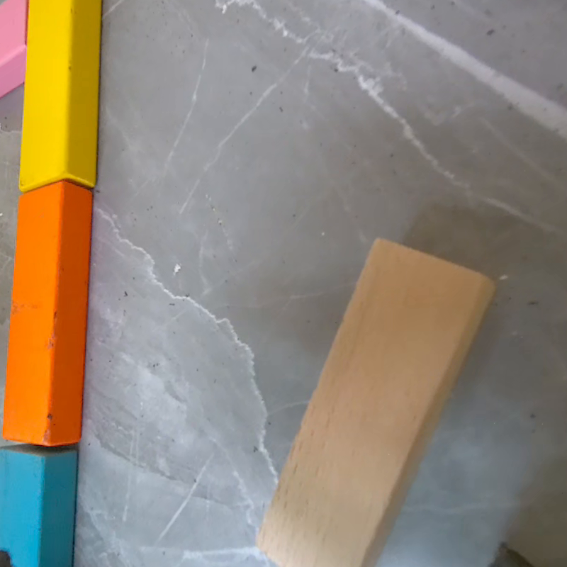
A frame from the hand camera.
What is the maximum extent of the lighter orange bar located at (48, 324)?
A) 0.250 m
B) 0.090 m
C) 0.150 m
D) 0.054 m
B
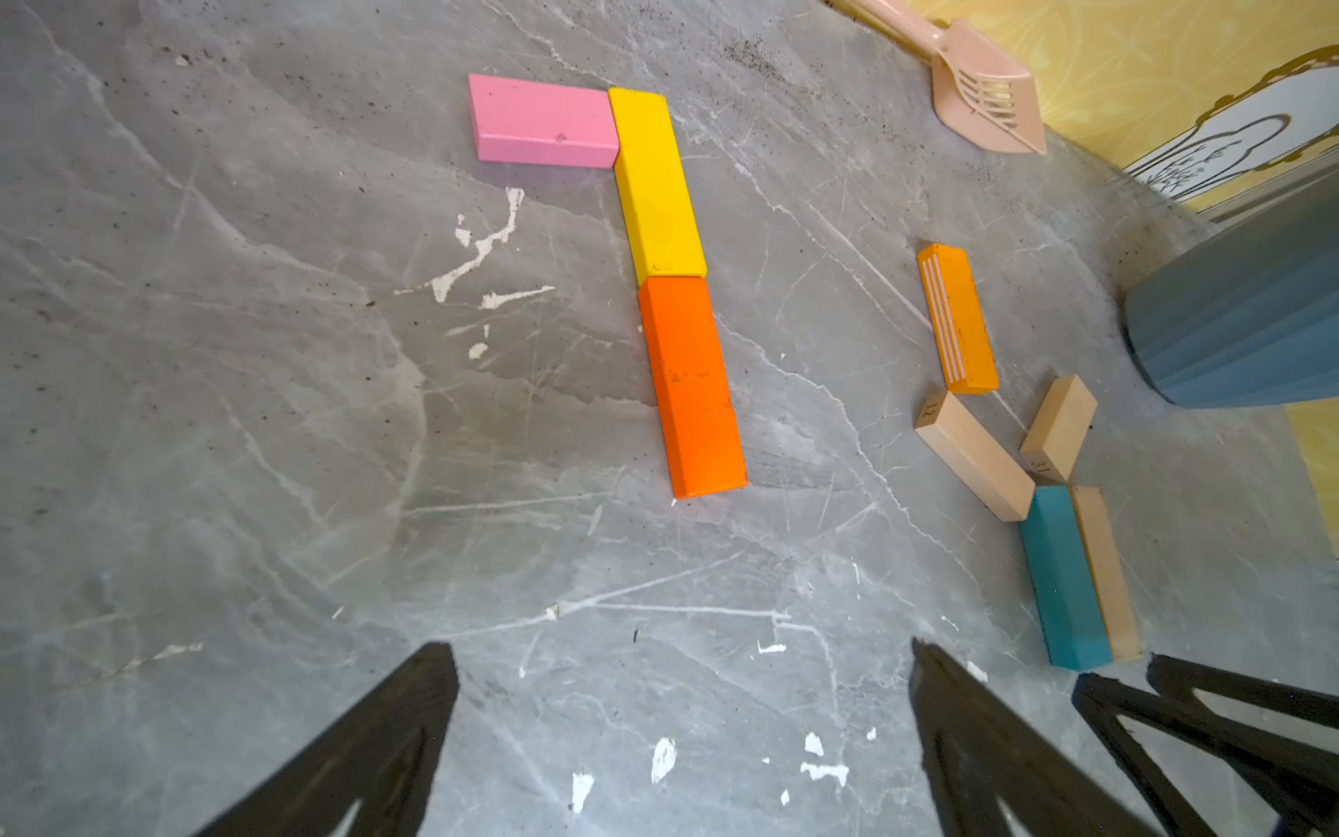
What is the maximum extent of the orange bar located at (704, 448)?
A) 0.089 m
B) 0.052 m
A
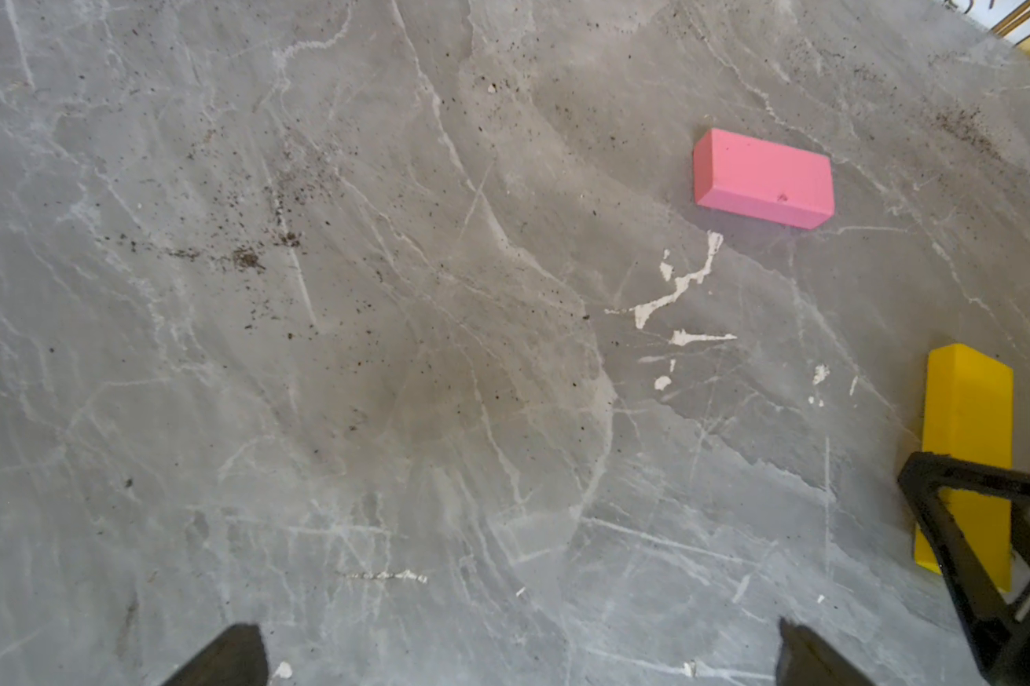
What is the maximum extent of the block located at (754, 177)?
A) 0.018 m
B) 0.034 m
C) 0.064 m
C
